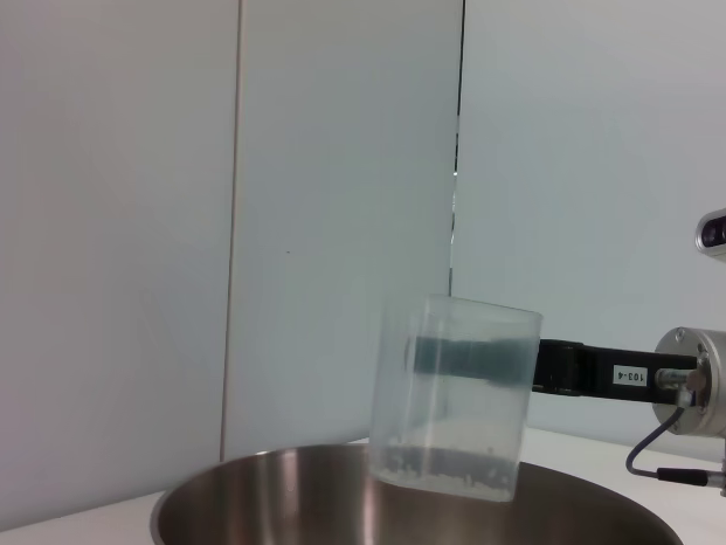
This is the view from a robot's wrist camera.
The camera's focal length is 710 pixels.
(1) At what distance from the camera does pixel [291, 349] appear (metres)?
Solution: ~0.718 meters.
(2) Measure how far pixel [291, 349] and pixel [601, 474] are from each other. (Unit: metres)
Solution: ~0.329 meters.
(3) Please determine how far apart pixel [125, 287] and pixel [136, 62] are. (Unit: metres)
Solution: ~0.177 meters.
